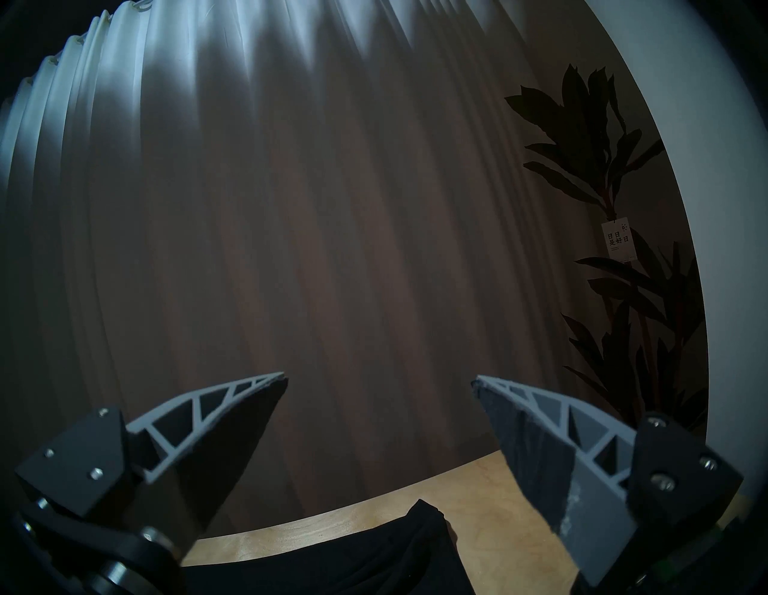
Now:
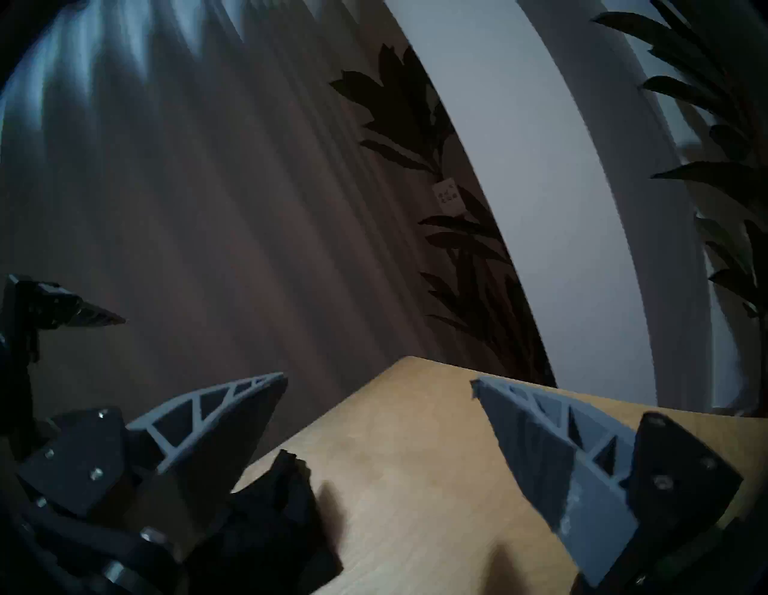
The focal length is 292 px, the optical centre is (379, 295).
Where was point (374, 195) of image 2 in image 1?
[527, 221]
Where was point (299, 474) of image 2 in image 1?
[448, 538]
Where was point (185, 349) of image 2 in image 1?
[310, 340]
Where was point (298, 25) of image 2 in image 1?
[467, 35]
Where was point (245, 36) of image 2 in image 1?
[414, 40]
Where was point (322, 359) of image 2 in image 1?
[436, 385]
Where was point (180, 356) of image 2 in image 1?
[303, 346]
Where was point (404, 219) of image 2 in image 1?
[555, 253]
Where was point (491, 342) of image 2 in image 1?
[626, 414]
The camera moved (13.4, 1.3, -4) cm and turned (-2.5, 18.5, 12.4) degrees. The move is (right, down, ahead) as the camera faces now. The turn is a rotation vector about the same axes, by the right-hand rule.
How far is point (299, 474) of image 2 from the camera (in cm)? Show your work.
In image 1: (448, 538)
Lens distortion: too large to triangulate
Depth by eye ≈ 34.6 cm
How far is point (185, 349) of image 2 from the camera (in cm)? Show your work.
In image 1: (310, 340)
Lens distortion: too large to triangulate
Depth by eye ≈ 84.5 cm
